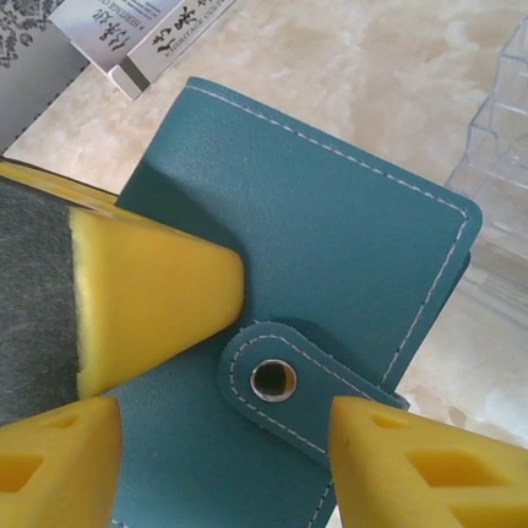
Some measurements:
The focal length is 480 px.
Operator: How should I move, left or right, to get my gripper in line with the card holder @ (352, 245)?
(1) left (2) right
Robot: 2
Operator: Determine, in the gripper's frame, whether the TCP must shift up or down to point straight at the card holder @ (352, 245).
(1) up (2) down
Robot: 1
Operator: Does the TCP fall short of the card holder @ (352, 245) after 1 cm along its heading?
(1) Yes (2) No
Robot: 1
